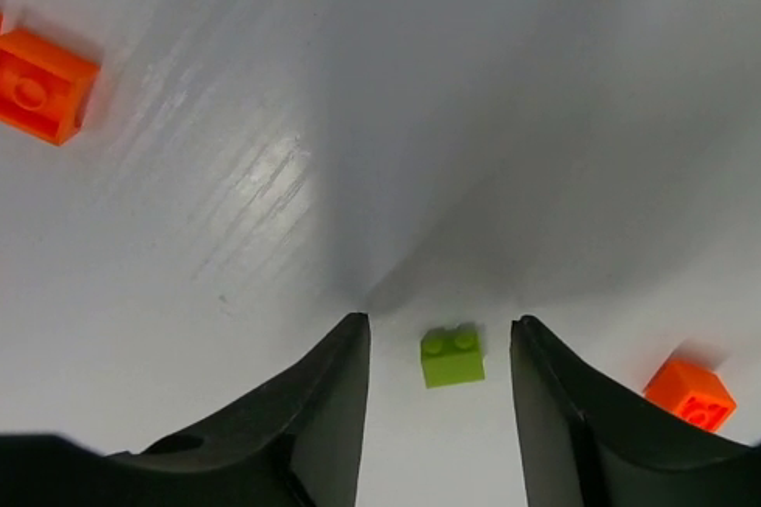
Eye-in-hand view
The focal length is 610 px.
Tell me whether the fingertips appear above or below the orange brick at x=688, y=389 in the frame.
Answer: Above.
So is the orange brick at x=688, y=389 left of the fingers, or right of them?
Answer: Right.
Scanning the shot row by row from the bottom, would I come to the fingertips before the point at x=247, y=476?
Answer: No.
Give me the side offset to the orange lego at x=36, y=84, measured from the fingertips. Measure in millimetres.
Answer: Left by 75 mm.
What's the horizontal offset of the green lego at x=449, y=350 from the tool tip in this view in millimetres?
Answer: Right by 3 mm.
